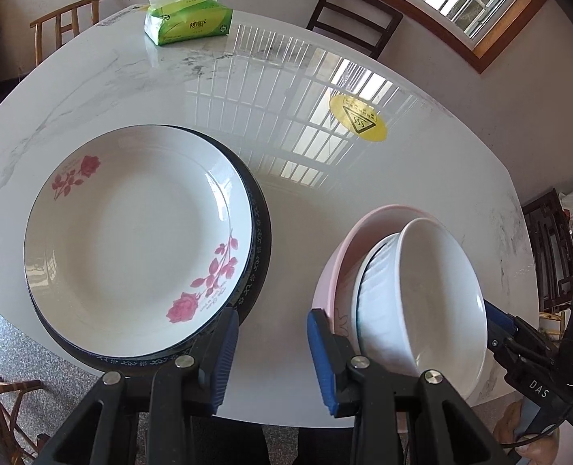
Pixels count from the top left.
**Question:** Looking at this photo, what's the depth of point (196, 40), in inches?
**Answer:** About 11.9 inches.

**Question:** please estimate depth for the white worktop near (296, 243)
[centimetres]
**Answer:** It's about 21.2 centimetres away.

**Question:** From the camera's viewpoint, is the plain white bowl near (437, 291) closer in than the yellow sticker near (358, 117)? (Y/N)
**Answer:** Y

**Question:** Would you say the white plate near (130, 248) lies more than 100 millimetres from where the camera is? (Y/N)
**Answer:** Y

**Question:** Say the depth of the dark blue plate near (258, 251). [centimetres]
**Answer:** The camera is 16.0 centimetres from the dark blue plate near (258, 251).

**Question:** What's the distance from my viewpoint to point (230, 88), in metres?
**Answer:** 0.268 metres, roughly.

